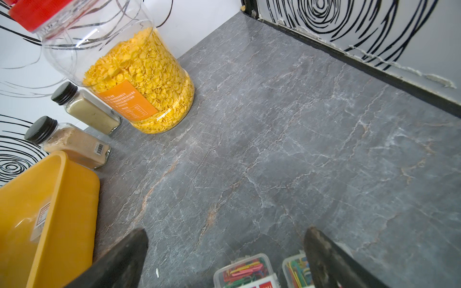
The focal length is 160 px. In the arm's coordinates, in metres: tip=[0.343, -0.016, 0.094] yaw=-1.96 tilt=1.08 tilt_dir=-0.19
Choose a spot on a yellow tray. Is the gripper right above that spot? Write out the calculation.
Yellow tray: at (45, 261)
Spot straight below the gripper: (255, 245)
Error right in the picture ≈ -0.209 m
Error up in the picture ≈ -0.014 m
Picture right, in the arm's axes = (cos(yaw), sin(yaw)) = (cos(-1.96), sin(-1.96)) = (-0.379, -0.925)
Picture up, in the arm's axes = (-sin(yaw), cos(yaw)) = (0.925, -0.379)
Move = error right × picture right + error up × picture up = -0.209 × (-0.379, -0.925) + (-0.014) × (0.925, -0.379) = (0.066, 0.199) m
Goal = tip + move = (0.343, -0.016) + (0.066, 0.199) = (0.409, 0.183) m
Length of the move = √(0.066² + 0.199²) = 0.210 m
Lined up (within 0.02 m)? 0.210 ≥ 0.02, so no
